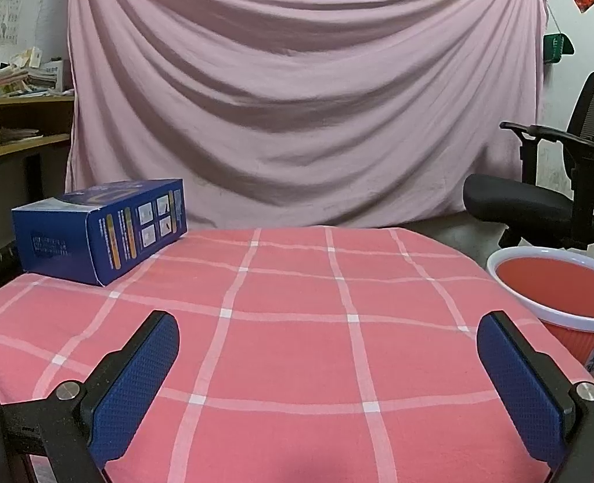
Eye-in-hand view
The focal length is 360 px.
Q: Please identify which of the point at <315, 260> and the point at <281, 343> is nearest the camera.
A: point at <281, 343>
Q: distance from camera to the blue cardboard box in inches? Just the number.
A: 11.8
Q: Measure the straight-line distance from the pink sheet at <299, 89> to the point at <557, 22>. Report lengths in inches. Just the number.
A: 49.0
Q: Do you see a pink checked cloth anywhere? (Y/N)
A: Y.
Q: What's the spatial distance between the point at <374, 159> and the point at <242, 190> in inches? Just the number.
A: 18.7
